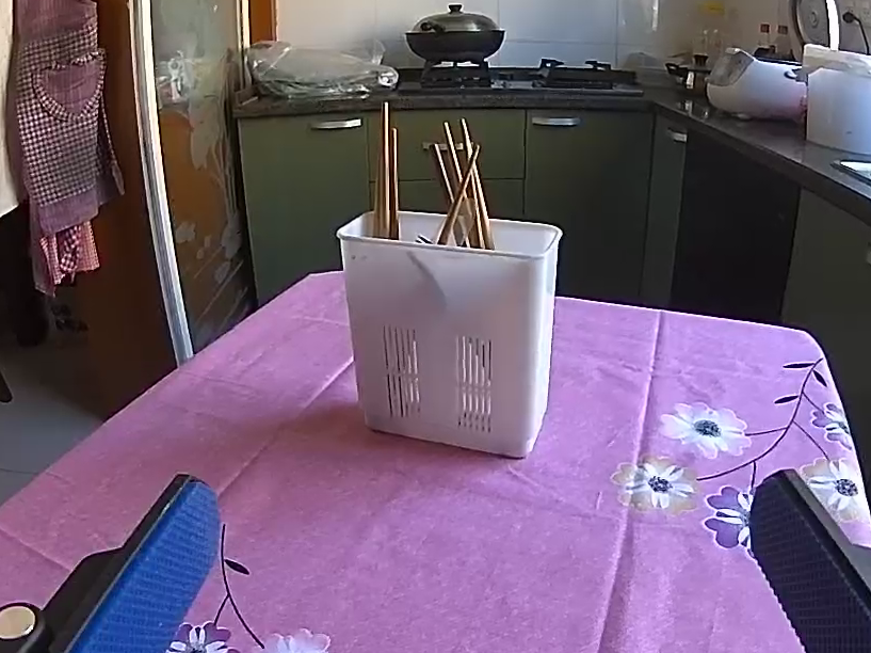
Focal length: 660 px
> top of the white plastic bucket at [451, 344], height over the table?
about 0.153 m
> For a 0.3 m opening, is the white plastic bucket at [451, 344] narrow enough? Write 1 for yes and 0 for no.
1
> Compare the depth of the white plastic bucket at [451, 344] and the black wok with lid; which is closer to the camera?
the white plastic bucket
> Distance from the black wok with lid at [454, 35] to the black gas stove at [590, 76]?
about 0.477 m
